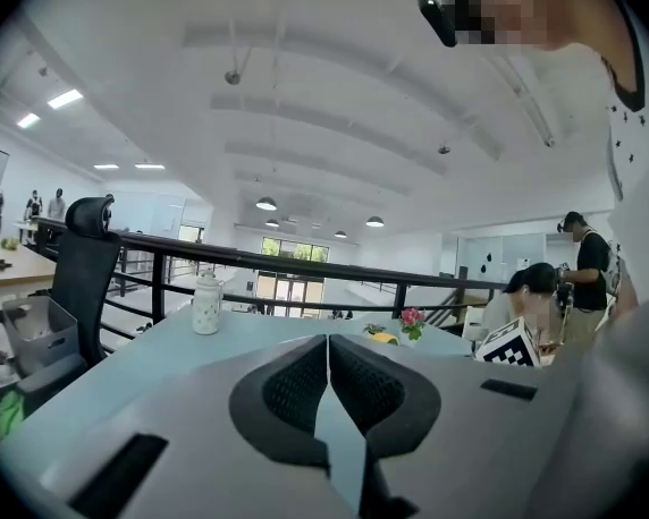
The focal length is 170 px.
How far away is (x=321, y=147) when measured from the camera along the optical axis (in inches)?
130.82

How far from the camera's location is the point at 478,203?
9.997ft

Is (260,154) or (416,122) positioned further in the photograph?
(260,154)

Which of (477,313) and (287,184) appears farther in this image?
(287,184)

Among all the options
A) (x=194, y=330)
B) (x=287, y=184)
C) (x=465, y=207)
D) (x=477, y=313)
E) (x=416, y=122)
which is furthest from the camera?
(x=287, y=184)

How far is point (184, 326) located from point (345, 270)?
29.05 inches

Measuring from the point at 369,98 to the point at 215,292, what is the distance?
3071mm

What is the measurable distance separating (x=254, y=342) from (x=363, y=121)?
3.448m

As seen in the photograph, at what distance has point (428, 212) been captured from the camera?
435.1 cm

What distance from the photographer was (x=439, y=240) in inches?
155.92

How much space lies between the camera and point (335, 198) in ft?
17.052

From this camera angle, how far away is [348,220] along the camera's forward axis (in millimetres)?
6193

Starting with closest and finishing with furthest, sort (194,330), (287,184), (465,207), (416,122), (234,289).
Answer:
(194,330), (416,122), (465,207), (287,184), (234,289)

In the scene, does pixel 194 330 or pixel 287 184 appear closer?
pixel 194 330

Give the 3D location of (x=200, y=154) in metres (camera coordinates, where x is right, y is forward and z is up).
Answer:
(-2.363, 2.517, 1.981)

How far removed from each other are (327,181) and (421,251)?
10.652ft

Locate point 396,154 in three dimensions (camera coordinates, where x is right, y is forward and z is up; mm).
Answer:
(1536, 3143, 2225)

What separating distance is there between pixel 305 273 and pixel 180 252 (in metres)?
0.622

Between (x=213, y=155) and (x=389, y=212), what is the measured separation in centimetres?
538.7

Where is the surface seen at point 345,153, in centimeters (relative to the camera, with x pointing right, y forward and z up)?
(46.7, 340.5, 234.4)

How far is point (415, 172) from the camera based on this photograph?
11.739 ft

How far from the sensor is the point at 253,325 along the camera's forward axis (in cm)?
60.3

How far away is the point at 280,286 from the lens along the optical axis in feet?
22.242
